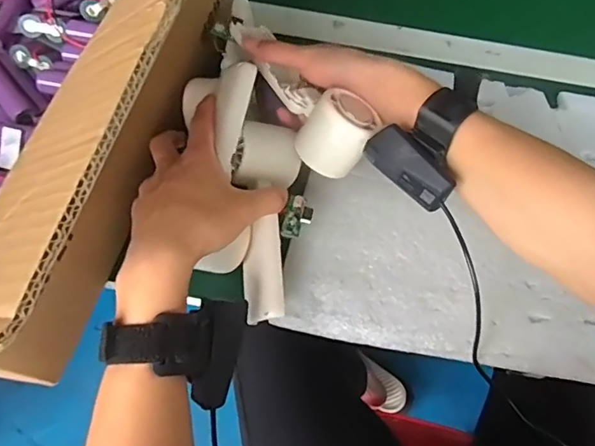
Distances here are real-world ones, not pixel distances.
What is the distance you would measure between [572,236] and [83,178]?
0.281m

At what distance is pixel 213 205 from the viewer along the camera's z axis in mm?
351

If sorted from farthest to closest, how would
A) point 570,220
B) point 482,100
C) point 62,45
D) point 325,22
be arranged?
point 325,22, point 482,100, point 62,45, point 570,220

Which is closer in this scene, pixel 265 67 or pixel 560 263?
pixel 560 263

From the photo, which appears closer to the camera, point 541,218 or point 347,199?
point 541,218

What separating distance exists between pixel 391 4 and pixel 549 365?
0.824 m

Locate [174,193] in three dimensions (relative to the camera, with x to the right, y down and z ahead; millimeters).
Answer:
(-80, -21, 350)

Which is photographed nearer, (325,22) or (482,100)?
(482,100)

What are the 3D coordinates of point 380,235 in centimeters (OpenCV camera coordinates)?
(7.4, 1.0, 42.9)

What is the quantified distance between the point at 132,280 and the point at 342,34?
14.00 inches

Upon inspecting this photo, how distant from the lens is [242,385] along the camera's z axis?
62.3cm

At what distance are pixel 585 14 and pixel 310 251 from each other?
2.306 feet

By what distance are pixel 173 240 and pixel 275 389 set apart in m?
0.319

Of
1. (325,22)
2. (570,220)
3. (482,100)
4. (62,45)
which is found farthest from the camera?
(325,22)

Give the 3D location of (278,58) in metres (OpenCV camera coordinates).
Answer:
(-0.014, -0.139, 0.419)

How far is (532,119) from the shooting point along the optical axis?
467 mm

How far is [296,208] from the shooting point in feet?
1.332

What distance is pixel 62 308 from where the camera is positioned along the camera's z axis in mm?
379

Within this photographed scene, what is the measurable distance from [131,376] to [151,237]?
0.083 metres

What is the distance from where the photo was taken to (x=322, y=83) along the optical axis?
0.422 meters

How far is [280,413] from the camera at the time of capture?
22.77 inches

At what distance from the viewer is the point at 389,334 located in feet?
1.296

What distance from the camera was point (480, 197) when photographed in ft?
1.172
